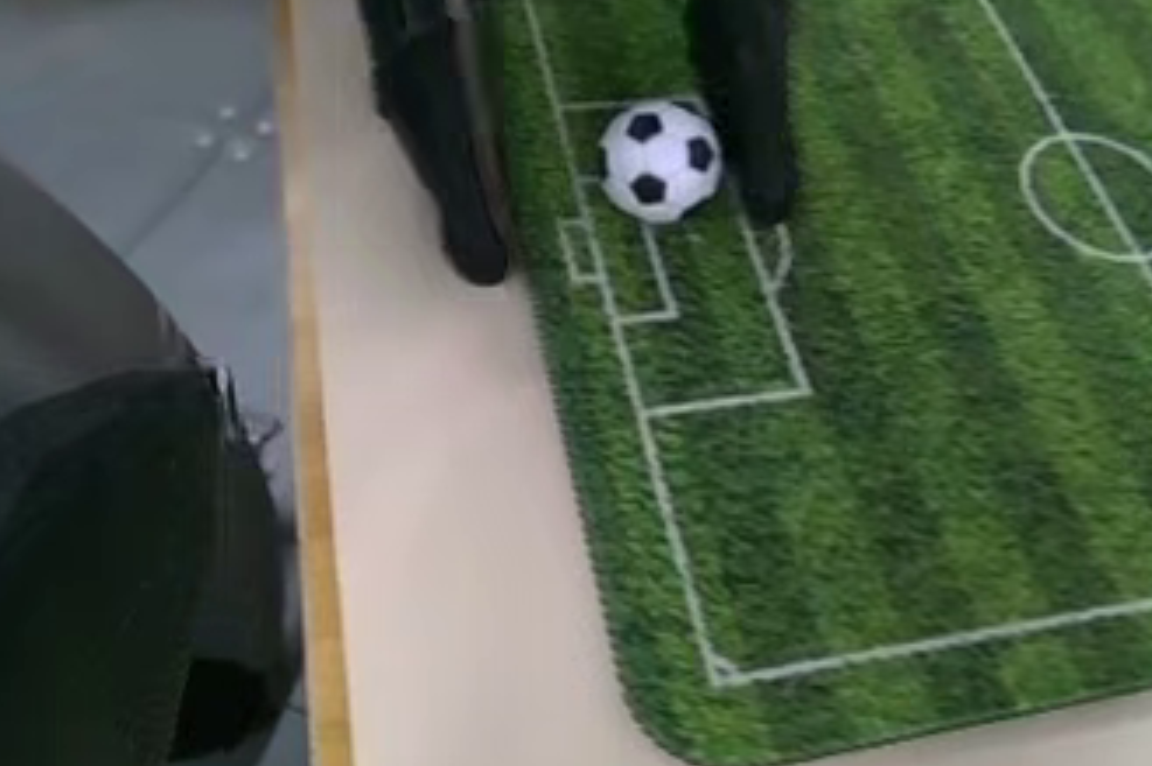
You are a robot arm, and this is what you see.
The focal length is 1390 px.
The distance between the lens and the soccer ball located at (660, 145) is 26 centimeters.
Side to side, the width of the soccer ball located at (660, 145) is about 2 centimeters.
